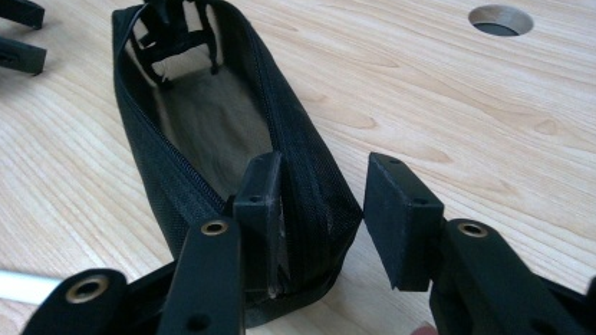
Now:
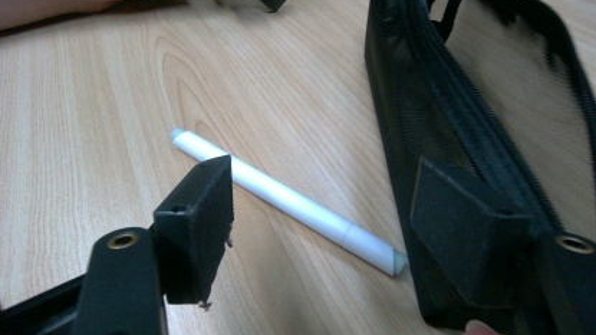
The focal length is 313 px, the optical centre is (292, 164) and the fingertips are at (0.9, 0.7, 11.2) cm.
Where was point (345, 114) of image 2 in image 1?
[110, 170]
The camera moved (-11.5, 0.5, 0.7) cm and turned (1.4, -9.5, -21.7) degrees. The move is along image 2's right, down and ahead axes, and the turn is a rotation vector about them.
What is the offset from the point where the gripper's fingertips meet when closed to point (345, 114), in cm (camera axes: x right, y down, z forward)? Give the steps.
Same point in image 1: (110, 170)
Lens distortion: small
Without the rotation = (110, 170) rotated by (-1.4, 9.5, 21.7) degrees = (181, 123)
Parallax in x = 181 - 345 = -164 px
Pixels from centre = 181 - 292 = -111 px
Depth = (focal length * move right - pixels from centre * move ahead) / parallax = (313 * (-11.5) - (-111) * 0.7) / (-164) = (-3599.5 - (-77.7)) / (-164) = -3521.8 / (-164) = 21.5 cm
Right of the camera = (x - centre x) * depth / focal length = (345 - 292) * 21.5 / 313 = 3.6 cm
Down from the camera = (y - centre y) * depth / focal length = (114 - 164) * 21.5 / 313 = -3.4 cm
Offset = (right, down, depth) - fingertips = (3.6, -3.4, 21.5) - (0.9, 0.7, 11.2) = (2.7, -4.1, 10.3) cm
Would the fingertips close on that exact spot? no
